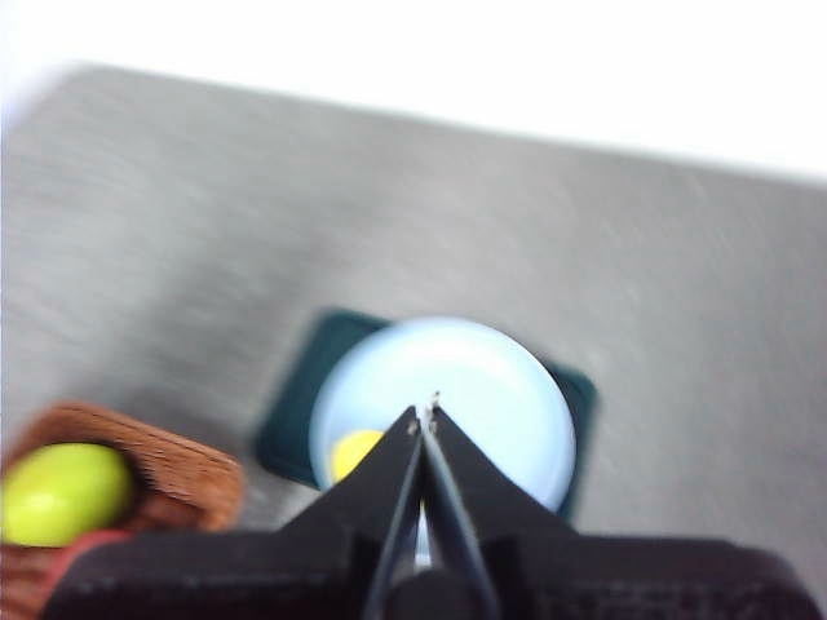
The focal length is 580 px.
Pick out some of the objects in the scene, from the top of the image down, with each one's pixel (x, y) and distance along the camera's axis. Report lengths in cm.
- white plate: [499, 394], 48.6 cm
- dark green tray: [282, 442], 49.0 cm
- brown wicker basket: [185, 483], 45.2 cm
- green fruit: [58, 494], 41.1 cm

